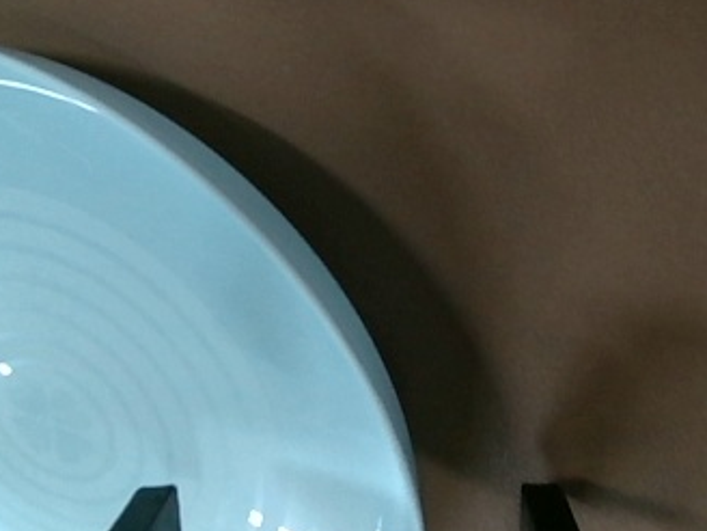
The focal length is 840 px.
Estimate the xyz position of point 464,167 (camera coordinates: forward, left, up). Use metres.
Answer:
(0.132, -0.018, 0.016)

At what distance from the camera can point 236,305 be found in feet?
0.521

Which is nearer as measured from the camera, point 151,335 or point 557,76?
point 557,76

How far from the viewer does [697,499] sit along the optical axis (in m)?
0.144

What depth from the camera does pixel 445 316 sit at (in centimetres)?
14.6

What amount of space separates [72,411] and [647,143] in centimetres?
13.5

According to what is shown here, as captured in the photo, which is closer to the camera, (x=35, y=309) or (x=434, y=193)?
(x=434, y=193)

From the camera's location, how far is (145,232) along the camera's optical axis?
158 mm

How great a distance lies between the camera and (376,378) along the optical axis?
0.144 metres

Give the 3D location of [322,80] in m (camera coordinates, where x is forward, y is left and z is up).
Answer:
(0.133, 0.005, 0.030)

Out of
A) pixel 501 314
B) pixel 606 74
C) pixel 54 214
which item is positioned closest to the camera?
pixel 606 74

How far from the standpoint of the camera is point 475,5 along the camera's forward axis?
11.9cm

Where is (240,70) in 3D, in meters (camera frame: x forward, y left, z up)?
(0.138, 0.019, 0.032)

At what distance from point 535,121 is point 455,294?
34 mm

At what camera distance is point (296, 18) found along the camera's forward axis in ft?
0.426

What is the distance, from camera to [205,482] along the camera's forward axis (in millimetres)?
183

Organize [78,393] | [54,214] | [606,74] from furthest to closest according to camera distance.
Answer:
[78,393], [54,214], [606,74]

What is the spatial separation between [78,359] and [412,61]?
10.0cm

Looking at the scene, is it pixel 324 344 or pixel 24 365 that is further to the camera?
pixel 24 365

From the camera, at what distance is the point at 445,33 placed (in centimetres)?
12.3

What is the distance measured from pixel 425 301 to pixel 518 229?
0.022 meters
